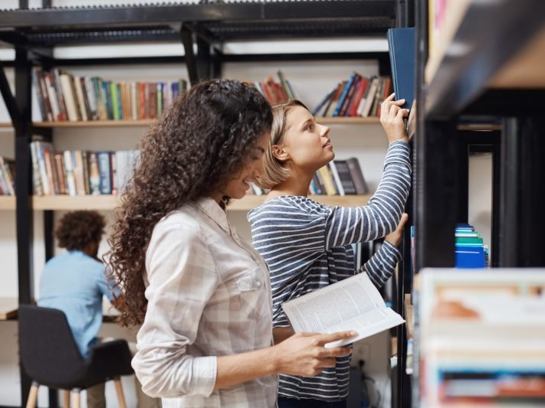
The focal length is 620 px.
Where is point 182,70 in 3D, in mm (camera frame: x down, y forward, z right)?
(-827, 3845, -561)

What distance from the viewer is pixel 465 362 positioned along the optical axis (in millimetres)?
510

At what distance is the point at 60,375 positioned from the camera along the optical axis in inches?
120

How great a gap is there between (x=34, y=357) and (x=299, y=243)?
6.86 feet

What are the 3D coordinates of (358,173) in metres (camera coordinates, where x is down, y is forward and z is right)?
(-0.17, 3.45, 0.48)

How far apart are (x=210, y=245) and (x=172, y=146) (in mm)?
202

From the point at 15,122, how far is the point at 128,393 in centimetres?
183

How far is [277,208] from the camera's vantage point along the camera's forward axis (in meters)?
1.52

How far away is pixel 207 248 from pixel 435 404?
686 mm

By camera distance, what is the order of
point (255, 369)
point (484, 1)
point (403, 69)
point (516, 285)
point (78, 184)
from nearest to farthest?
point (484, 1) < point (516, 285) < point (255, 369) < point (403, 69) < point (78, 184)

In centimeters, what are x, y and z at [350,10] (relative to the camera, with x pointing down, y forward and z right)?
(-94, 302, 38)

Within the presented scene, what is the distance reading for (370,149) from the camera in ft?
12.3

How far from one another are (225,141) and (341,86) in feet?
7.81

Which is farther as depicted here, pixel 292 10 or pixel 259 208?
pixel 292 10

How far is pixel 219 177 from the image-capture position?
122 centimetres

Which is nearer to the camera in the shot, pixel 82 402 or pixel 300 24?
pixel 300 24

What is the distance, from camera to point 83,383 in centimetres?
306

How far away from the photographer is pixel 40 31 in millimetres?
3421

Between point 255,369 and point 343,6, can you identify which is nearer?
point 255,369

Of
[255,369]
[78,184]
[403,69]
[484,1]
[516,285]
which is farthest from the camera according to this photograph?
[78,184]

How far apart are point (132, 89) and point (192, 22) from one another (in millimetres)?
642

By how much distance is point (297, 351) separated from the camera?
3.83 ft

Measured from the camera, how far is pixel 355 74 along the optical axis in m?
3.41
